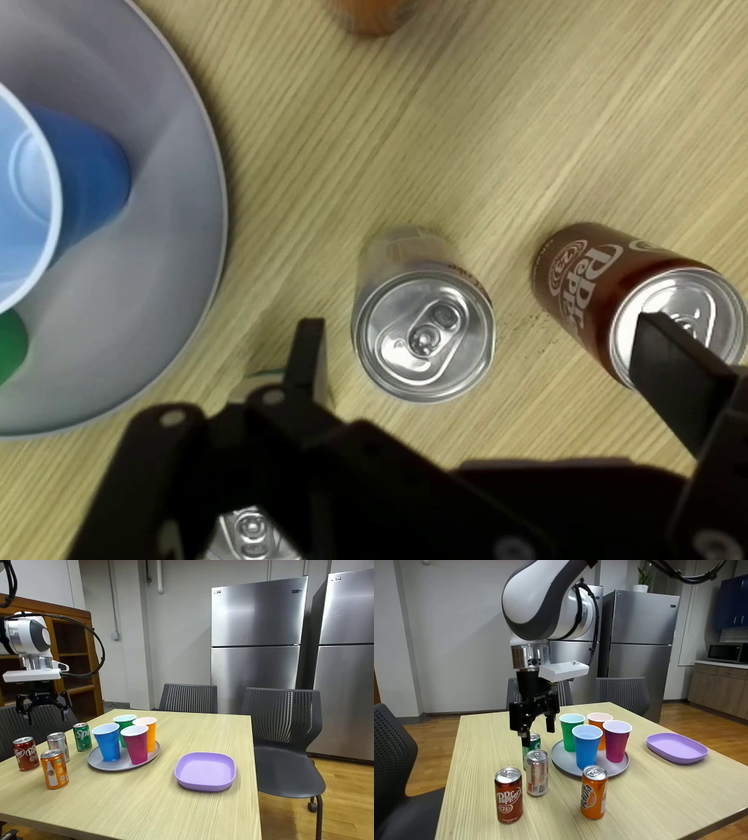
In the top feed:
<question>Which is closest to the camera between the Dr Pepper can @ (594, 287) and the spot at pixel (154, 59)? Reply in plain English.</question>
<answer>Should be the Dr Pepper can @ (594, 287).</answer>
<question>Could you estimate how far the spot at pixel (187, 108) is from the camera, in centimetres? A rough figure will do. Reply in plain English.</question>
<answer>Roughly 29 cm.</answer>
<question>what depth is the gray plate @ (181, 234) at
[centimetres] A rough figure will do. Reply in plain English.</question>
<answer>31 cm from the camera.</answer>
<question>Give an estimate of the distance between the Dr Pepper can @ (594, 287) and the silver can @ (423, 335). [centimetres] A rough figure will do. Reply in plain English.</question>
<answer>They're about 8 cm apart.</answer>
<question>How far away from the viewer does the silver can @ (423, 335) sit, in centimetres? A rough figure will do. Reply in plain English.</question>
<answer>Maybe 22 cm.</answer>
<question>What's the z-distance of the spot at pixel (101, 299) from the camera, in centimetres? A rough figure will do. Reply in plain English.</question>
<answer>Approximately 32 cm.</answer>
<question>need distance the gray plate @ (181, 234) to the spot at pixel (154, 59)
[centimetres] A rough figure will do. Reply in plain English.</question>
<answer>Just about 9 cm.</answer>
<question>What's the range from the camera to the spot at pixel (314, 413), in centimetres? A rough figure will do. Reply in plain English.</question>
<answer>Its depth is about 11 cm.</answer>
